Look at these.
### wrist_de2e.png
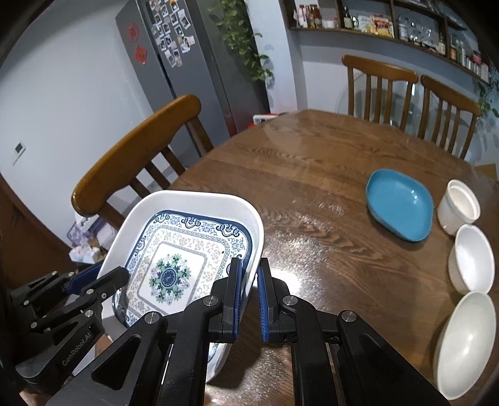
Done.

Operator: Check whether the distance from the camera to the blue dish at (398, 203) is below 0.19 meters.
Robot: nope
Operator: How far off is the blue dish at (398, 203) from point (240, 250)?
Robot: around 0.282 meters
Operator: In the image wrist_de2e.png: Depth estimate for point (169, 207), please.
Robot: around 0.176 meters
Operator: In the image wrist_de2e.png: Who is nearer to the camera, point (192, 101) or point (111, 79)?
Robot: point (192, 101)
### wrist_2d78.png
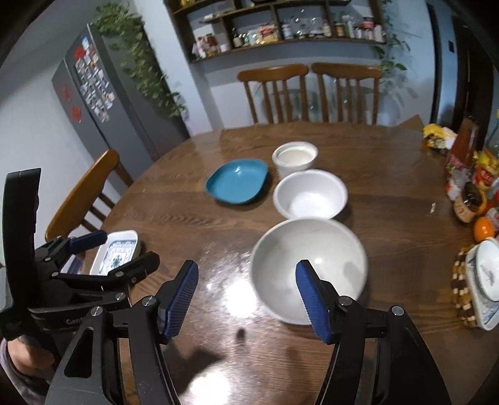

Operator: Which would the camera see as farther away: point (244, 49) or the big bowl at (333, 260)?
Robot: point (244, 49)
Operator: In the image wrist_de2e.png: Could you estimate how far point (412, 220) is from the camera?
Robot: around 0.221 meters
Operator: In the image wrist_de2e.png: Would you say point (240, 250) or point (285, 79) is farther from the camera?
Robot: point (285, 79)
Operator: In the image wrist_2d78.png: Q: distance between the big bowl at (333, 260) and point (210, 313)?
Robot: around 0.189 meters
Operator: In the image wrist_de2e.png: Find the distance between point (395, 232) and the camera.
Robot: around 0.209 meters
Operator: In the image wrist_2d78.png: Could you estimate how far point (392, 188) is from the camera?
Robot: around 0.304 meters
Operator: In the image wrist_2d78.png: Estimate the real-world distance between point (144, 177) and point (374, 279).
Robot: around 0.680 meters
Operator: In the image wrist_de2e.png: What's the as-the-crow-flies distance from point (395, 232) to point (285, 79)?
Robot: around 1.209 meters
